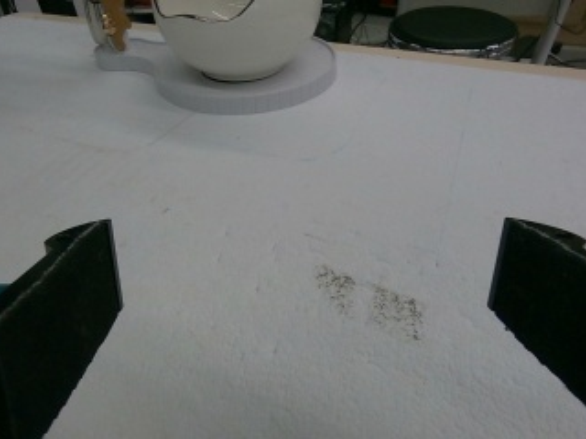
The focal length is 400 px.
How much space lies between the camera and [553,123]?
0.296 m

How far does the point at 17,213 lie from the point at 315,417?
20.8 centimetres

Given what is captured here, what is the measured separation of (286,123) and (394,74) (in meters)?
0.130

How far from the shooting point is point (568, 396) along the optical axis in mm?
152

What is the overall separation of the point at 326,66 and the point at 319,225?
0.190m

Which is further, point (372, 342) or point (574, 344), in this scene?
point (372, 342)

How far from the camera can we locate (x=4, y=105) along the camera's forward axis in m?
0.340

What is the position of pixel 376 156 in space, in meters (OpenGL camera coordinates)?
(0.054, 0.042, -0.267)

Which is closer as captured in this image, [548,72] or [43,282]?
[43,282]

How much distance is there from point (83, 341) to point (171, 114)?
0.277 meters

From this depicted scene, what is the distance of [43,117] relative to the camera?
31.8 centimetres

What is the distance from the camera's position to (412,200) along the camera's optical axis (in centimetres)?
23.4

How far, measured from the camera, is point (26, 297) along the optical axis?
57mm

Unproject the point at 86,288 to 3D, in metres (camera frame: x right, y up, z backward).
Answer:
(-0.039, -0.013, -0.073)

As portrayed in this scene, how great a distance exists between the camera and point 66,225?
218 millimetres

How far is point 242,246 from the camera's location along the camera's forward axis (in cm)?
20.7

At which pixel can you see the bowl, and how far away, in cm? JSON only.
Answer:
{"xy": [240, 42], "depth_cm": 28.6}

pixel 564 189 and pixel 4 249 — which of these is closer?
pixel 4 249
